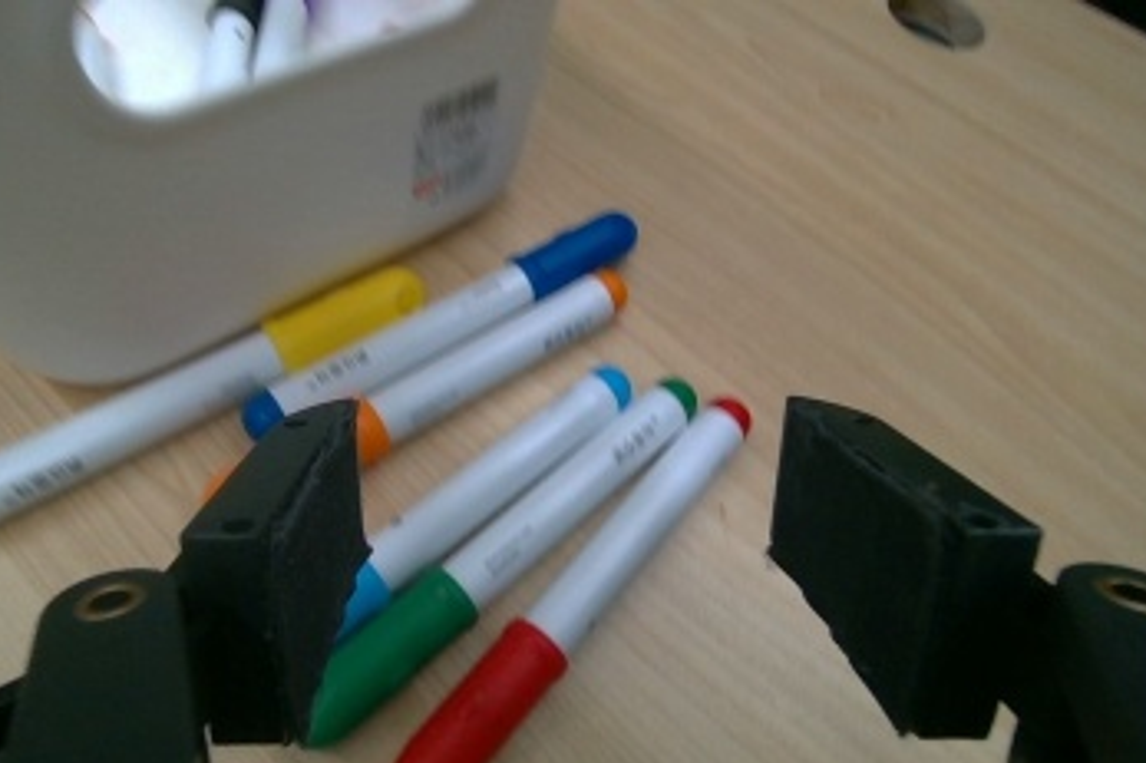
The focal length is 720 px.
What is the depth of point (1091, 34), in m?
0.356
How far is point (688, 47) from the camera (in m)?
0.306
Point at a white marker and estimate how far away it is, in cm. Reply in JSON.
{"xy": [427, 530], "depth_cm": 17.3}
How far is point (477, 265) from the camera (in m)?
0.233
